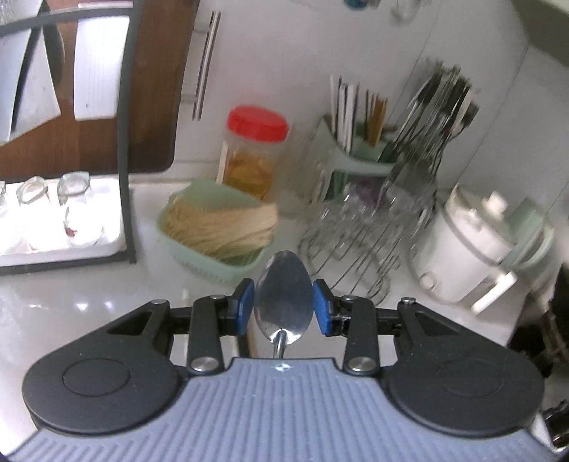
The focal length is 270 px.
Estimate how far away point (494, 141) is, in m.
0.794
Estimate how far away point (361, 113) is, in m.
0.473
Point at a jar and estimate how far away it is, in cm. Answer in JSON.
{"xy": [255, 133], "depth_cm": 35.3}
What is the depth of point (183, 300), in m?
0.301
